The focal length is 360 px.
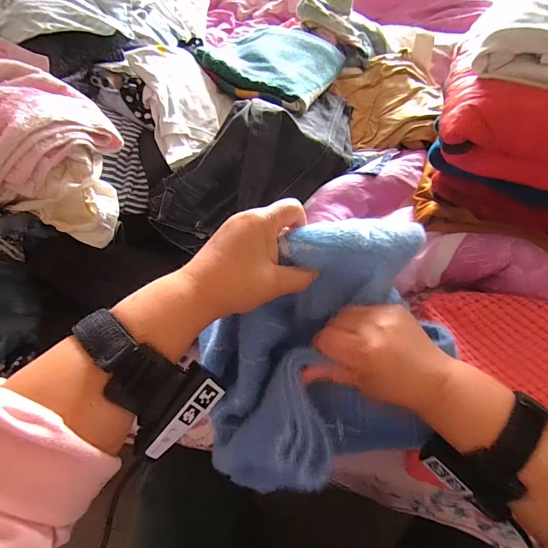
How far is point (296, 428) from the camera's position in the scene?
10.24 inches

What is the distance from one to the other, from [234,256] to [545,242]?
1.379ft

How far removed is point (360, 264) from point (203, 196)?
30.1cm

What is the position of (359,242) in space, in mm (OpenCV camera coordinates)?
(69, -25, 290)

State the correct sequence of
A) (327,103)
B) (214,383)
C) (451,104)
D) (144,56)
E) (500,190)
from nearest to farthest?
(214,383), (451,104), (500,190), (144,56), (327,103)

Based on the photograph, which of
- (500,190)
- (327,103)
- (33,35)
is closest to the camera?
(500,190)

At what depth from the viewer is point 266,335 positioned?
0.30 m

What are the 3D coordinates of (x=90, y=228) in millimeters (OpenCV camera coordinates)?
(-214, -53, 417)

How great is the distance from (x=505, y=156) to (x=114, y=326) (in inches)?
15.63

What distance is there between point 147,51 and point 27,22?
15.4 centimetres

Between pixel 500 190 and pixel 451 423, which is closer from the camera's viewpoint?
pixel 451 423

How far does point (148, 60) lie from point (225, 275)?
1.567 ft

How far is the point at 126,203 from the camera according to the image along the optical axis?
498mm

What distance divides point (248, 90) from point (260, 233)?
1.433 feet

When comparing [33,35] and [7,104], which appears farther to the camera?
[33,35]

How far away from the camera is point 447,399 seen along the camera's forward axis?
26.1 cm

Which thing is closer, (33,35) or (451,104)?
(451,104)

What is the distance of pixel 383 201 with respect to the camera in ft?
1.78

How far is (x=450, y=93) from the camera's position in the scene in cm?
38.9

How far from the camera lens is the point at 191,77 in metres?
0.58

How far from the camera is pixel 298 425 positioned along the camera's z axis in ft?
0.86

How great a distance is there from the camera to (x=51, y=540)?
18.1cm

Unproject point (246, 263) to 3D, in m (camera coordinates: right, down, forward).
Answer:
(-0.019, -0.007, 0.248)
